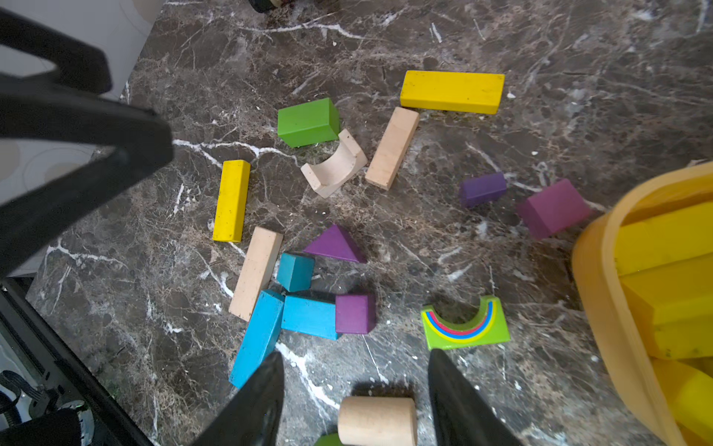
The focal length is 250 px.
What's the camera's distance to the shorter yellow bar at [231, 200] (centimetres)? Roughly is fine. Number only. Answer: 29
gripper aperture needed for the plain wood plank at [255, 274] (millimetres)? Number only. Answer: 33
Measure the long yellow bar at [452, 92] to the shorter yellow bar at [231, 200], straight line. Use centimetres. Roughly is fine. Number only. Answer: 26
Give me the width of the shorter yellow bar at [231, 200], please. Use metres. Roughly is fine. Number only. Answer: 0.03
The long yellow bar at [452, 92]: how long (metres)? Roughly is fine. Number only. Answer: 0.09
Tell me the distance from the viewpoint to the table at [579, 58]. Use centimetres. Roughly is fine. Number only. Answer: 22
